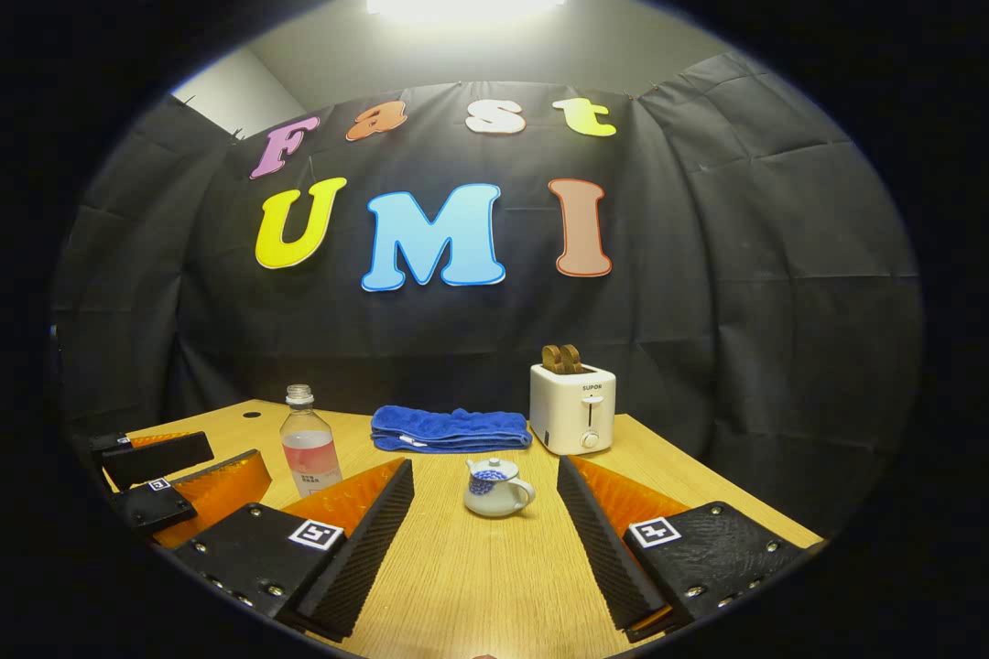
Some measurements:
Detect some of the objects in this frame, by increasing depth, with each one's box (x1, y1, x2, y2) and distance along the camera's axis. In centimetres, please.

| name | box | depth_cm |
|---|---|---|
| clear plastic bottle | [279, 384, 342, 497] | 23.5 |
| white and blue teapot | [463, 458, 536, 517] | 29.8 |
| white toaster | [529, 364, 616, 455] | 46.3 |
| blue towel | [371, 405, 531, 453] | 55.0 |
| yellow letter U | [255, 178, 347, 269] | 64.8 |
| blue letter M | [362, 184, 505, 291] | 67.3 |

